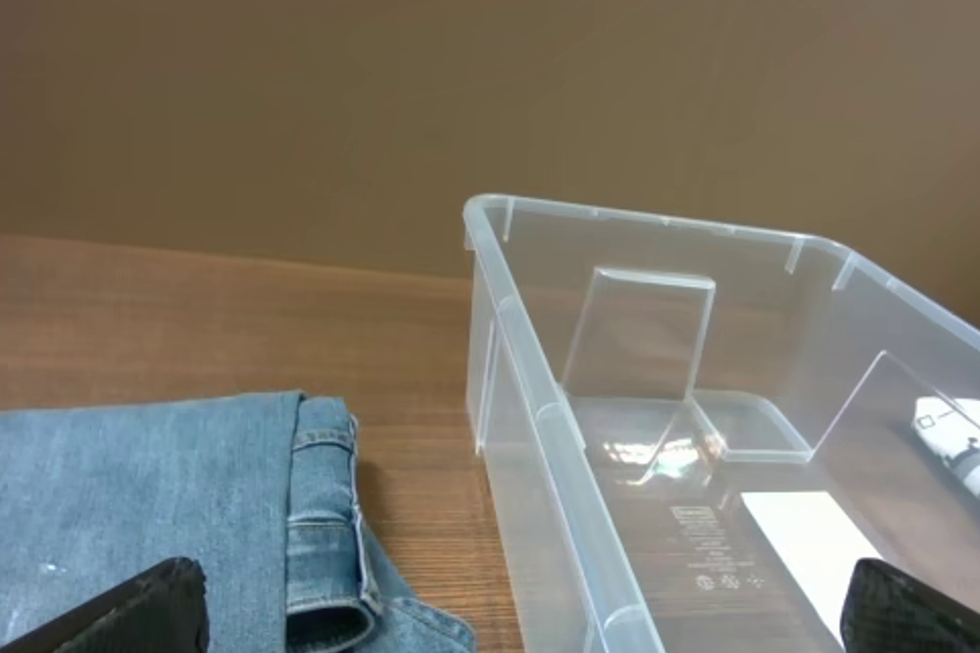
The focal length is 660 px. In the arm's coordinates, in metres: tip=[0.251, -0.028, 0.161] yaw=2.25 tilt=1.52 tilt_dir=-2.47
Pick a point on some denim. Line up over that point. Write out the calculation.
Denim: pixel (37, 501)
Going straight down, the gripper lands: below the image
Offset right in the image ≈ -0.173 m
Offset up in the image ≈ 0.132 m
Image right, in the arm's axes = (cos(yaw), sin(yaw)) = (cos(2.25), sin(2.25)) = (-0.628, 0.778)
Image up, in the arm's axes = (-sin(yaw), cos(yaw)) = (-0.778, -0.628)
Move = offset right * image right + offset up * image up = -0.173 * (-0.628, 0.778) + 0.132 * (-0.778, -0.628) = (0.006, -0.217) m
New position = tip + move = (0.251, -0.028) + (0.006, -0.217) = (0.257, -0.245) m
Distance to move = sqrt(0.006^2 + (-0.217)^2) = 0.217 m
Lined up before moving (within 0.02 m)? 0.217 >= 0.02, so no
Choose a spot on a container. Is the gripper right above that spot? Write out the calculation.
Container: pixel (720, 375)
Going straight down, the gripper lands: below the image
Offset right in the image ≈ 0.173 m
Offset up in the image ≈ 0.360 m
Image right, in the arm's axes = (cos(yaw), sin(yaw)) = (cos(2.25), sin(2.25)) = (-0.628, 0.778)
Image up, in the arm's axes = (-sin(yaw), cos(yaw)) = (-0.778, -0.628)
Move = offset right * image right + offset up * image up = 0.173 * (-0.628, 0.778) + 0.360 * (-0.778, -0.628) = (-0.389, -0.091) m
New position = tip + move = (0.251, -0.028) + (-0.389, -0.091) = (-0.138, -0.119) m
Distance to move = sqrt((-0.389)^2 + (-0.091)^2) = 0.400 m
Lined up (within 0.02 m)? 0.400 >= 0.02, so no
